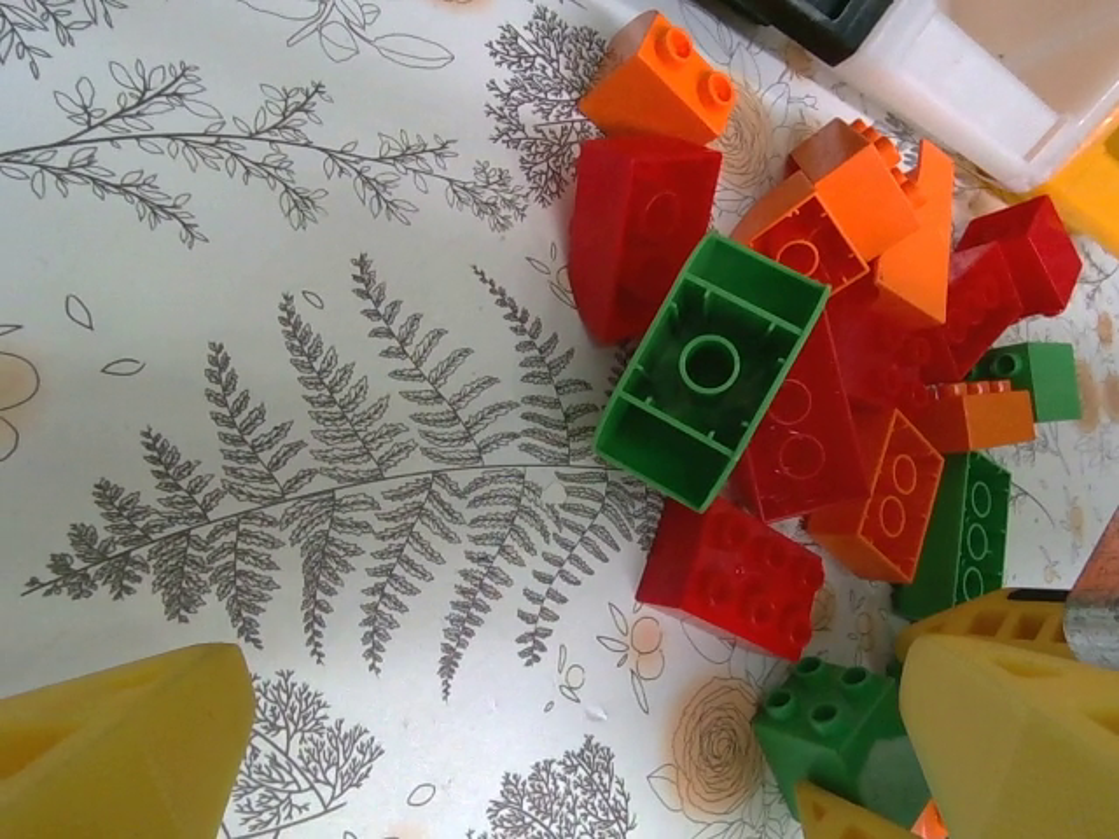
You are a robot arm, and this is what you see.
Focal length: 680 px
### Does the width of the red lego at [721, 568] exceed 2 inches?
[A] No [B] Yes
A

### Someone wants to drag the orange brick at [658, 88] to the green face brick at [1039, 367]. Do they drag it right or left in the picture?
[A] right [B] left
A

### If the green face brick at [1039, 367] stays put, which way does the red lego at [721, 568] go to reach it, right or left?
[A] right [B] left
A

